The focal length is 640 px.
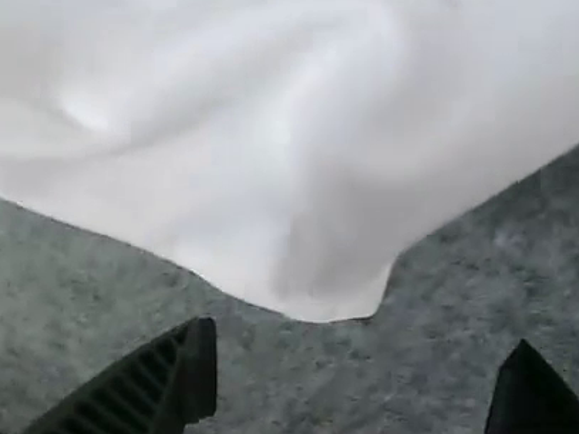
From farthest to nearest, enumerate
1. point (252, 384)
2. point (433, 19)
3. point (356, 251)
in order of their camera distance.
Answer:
point (252, 384) → point (356, 251) → point (433, 19)

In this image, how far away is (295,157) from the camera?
12.8 cm

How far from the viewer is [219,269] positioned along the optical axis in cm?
14.9

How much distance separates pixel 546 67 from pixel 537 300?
5.4cm

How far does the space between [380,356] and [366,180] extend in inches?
2.05

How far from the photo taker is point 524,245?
0.134 m

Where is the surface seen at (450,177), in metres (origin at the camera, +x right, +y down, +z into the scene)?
(0.031, -0.008, 0.126)

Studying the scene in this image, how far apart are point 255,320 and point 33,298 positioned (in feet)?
0.189

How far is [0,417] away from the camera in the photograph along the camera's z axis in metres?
0.195

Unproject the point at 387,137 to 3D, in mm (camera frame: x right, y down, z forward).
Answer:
(19, -15, 123)

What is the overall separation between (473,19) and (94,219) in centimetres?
9.0

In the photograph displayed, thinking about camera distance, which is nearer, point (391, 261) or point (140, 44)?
point (140, 44)

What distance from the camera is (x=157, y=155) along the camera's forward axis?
13.3 centimetres

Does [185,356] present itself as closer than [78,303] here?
Yes

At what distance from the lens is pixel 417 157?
125mm

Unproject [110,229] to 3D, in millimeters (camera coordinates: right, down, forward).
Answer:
(-42, 3, 147)

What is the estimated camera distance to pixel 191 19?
11.5cm

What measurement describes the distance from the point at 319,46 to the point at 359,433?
0.112 meters

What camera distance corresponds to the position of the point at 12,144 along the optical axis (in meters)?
0.137

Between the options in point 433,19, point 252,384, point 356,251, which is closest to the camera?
point 433,19

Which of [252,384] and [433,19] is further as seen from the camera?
[252,384]

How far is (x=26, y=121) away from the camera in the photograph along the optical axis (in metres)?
0.133

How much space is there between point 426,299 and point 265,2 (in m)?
0.074
